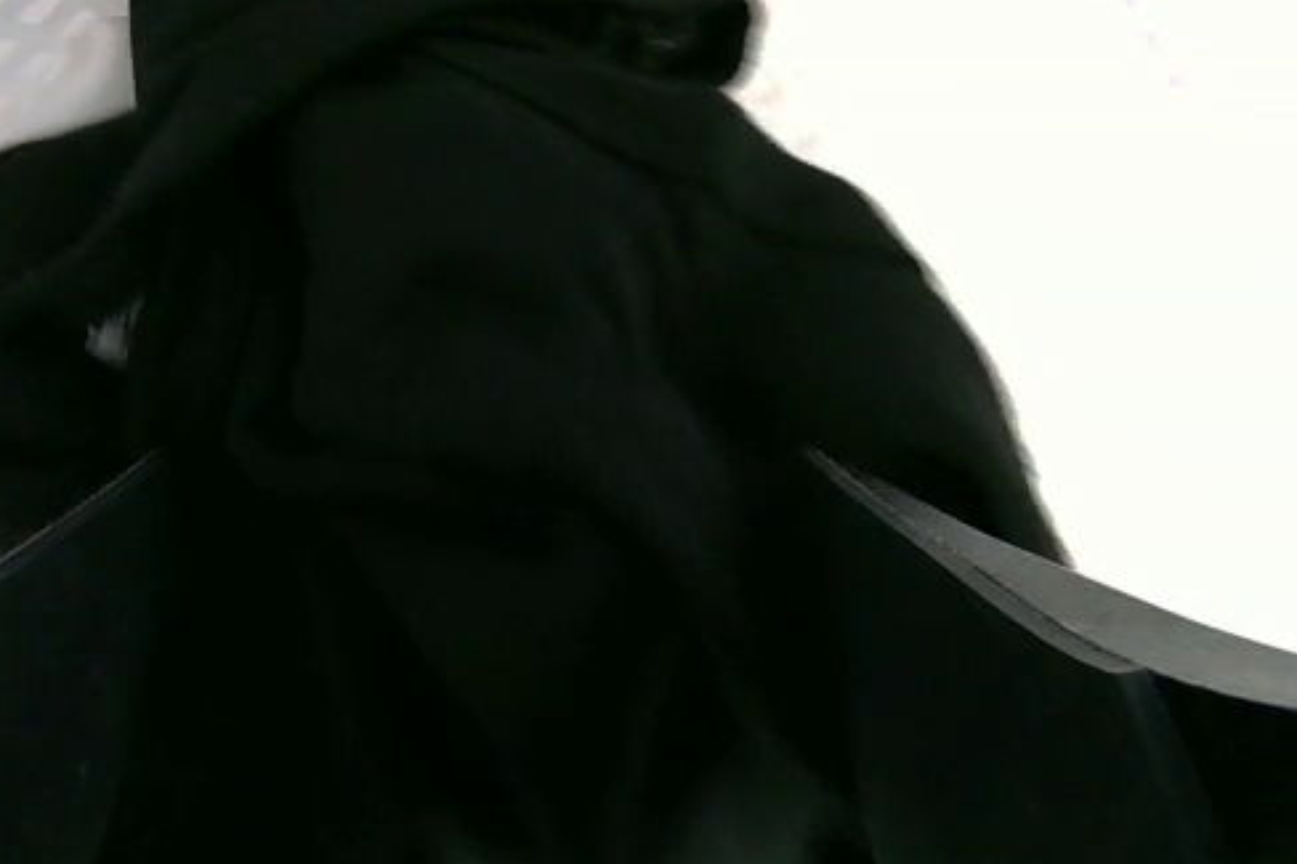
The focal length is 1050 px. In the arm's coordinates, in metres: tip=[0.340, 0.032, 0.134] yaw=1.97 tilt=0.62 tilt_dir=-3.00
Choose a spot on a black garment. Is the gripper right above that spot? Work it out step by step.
Black garment: at (503, 328)
Going straight down, the gripper lands at: (483, 471)
Error right in the image: about 0.000 m
Error up in the image: about 0.025 m
Image right, in the arm's axes = (cos(yaw), sin(yaw)) = (cos(1.97), sin(1.97)) = (-0.389, 0.921)
Image up, in the arm's axes = (-sin(yaw), cos(yaw)) = (-0.921, -0.389)
Move = error right * image right + error up * image up = 0.000 * (-0.389, 0.921) + 0.025 * (-0.921, -0.389) = (-0.023, -0.010) m
Target = tip + move = (0.340, 0.032) + (-0.023, -0.010) = (0.317, 0.022) m
Length of the move = sqrt((-0.023)^2 + (-0.010)^2) = 0.025 m
Lined up (within 0.02 m)? 0.025 >= 0.02, so no
